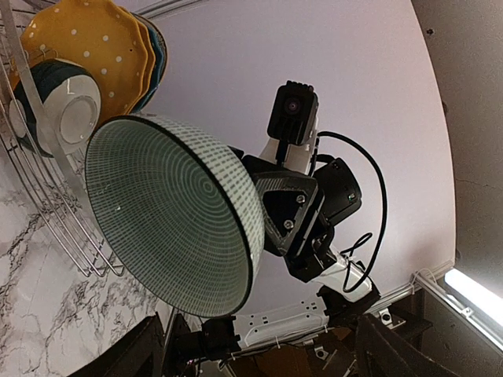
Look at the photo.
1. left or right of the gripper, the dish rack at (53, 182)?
Left.
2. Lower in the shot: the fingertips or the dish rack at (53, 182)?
The fingertips.
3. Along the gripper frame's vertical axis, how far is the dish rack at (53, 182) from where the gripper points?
Down 27 mm.
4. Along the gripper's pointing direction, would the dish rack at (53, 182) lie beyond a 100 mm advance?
Yes.
